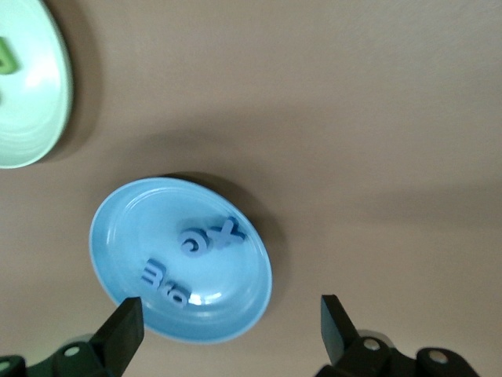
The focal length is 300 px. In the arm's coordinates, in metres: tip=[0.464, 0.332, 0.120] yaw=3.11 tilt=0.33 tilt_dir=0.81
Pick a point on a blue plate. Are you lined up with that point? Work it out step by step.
Blue plate: at (171, 243)
Where the gripper would land: (270, 207)
Offset right in the picture ≈ -0.100 m
Offset up in the picture ≈ -0.047 m
Picture right, in the arm's axes = (cos(yaw), sin(yaw)) = (cos(3.11), sin(3.11)) = (-1.000, 0.032)
Picture up, in the arm's axes = (-sin(yaw), cos(yaw)) = (-0.032, -1.000)
Move = offset right × picture right + offset up × picture up = -0.100 × (-1.000, 0.032) + (-0.047) × (-0.032, -1.000) = (0.102, 0.044) m
Goal = tip + move = (0.464, 0.332) + (0.102, 0.044) = (0.566, 0.376) m
Length of the move = √(0.102² + 0.044²) = 0.111 m
Lined up (within 0.02 m)? 0.111 ≥ 0.02, so no
